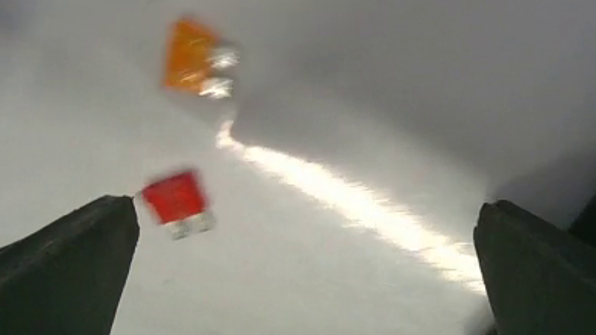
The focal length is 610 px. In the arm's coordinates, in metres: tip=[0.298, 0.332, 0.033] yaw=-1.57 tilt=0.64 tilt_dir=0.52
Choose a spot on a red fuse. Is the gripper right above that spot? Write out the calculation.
Red fuse: pixel (178, 200)
Going straight down, the gripper lands at: (321, 183)
Error right in the picture ≈ -0.045 m
Error up in the picture ≈ -0.012 m
Picture right, in the arm's axes = (cos(yaw), sin(yaw)) = (cos(-1.57), sin(-1.57)) = (0.001, -1.000)
Picture up, in the arm's axes = (-sin(yaw), cos(yaw)) = (1.000, 0.001)
Move = error right × picture right + error up × picture up = -0.045 × (0.001, -1.000) + (-0.012) × (1.000, 0.001) = (-0.012, 0.045) m
New position = tip + move = (0.298, 0.332) + (-0.012, 0.045) = (0.286, 0.377) m
Length of the move = √((-0.012)² + 0.045²) = 0.047 m
Lined up (within 0.02 m)? 0.047 ≥ 0.02, so no
